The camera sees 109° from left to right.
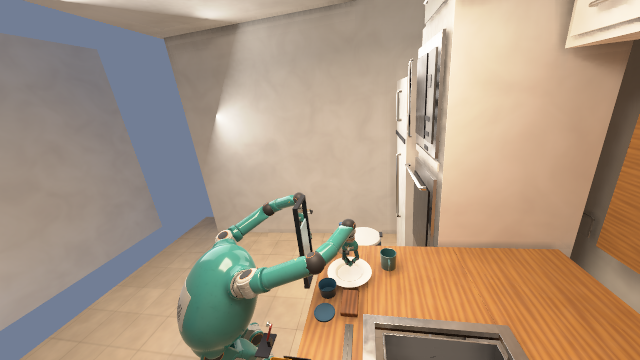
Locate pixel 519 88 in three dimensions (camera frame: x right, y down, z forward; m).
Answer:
(0.983, -0.451, 1.142)

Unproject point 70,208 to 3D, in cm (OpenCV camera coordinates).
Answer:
(-313.5, 35.8, 291.4)

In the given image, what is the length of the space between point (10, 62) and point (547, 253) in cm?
500.4

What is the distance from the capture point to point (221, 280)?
108.5 centimetres

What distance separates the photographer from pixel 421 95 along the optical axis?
1576 mm

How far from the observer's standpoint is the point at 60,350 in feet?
6.75

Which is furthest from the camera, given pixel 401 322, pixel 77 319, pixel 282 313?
pixel 77 319

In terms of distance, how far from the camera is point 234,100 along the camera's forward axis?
298.6 centimetres

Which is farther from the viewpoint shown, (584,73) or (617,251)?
(617,251)

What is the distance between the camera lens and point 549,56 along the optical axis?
1080 millimetres

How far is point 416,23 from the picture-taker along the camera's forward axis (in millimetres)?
2368

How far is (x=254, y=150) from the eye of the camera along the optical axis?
3.17 metres

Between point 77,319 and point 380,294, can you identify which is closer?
point 380,294

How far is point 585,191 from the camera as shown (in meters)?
1.24

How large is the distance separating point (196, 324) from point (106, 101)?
12.716 feet

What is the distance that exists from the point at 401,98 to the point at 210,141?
2.55m

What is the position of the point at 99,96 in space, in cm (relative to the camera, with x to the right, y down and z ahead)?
(-311.7, -118.1, 327.9)

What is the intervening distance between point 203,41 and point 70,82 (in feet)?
6.02

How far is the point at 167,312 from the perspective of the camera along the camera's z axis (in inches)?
91.83

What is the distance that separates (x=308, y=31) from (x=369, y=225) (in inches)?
99.02

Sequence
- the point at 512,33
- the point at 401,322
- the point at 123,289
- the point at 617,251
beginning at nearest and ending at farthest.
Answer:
the point at 401,322
the point at 512,33
the point at 617,251
the point at 123,289

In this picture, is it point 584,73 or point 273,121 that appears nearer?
point 584,73

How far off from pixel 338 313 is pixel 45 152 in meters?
3.79
